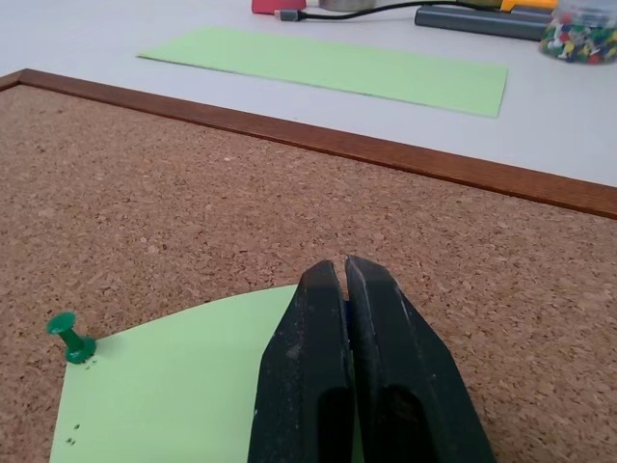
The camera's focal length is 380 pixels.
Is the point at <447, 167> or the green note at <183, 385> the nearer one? the green note at <183, 385>
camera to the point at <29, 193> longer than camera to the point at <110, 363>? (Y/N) Y
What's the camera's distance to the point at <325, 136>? 18.1 cm
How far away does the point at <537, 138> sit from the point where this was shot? 20.2 cm
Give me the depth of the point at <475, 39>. 33.3 cm
